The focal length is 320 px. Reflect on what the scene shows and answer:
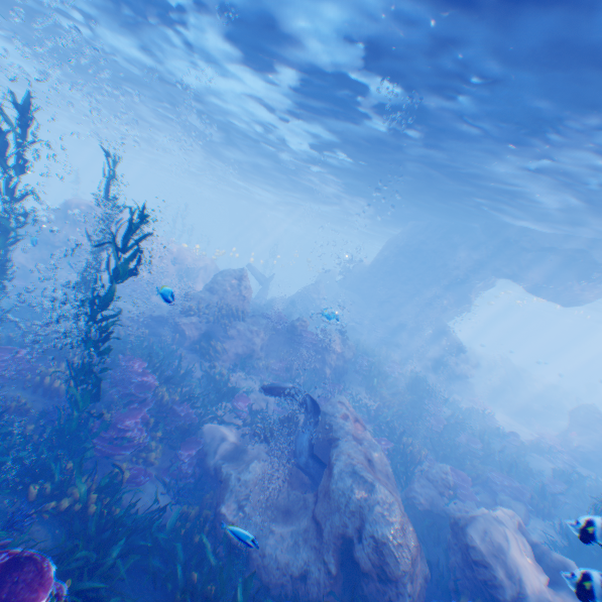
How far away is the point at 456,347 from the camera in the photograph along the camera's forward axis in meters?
24.9

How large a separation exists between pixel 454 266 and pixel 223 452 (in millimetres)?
20788

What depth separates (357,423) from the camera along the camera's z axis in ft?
33.6

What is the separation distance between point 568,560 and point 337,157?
19.4 m

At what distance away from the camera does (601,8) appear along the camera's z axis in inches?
252

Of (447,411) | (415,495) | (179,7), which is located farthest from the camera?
(447,411)

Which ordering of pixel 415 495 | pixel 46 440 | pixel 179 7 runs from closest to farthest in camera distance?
pixel 46 440, pixel 415 495, pixel 179 7

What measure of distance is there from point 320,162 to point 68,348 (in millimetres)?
17845

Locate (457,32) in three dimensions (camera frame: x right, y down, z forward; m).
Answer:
(3.91, -6.70, 8.08)

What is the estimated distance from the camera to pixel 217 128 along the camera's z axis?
71.9ft

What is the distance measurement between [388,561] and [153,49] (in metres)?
19.8

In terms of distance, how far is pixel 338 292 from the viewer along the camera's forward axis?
115 ft

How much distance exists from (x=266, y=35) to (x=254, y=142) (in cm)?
1179

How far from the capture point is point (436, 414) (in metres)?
16.0

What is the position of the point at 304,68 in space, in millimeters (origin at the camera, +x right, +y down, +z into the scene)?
(112, -8449, 11754)

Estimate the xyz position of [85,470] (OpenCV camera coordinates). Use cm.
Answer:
(-491, 386, 735)

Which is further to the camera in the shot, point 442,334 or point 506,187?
point 442,334

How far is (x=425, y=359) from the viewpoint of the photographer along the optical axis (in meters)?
25.4

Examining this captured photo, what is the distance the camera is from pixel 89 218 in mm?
19071

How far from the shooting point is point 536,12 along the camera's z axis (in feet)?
22.7

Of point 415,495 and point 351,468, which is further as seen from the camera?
point 415,495

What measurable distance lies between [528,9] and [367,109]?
6.66 m

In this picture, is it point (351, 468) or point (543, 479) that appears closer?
point (351, 468)
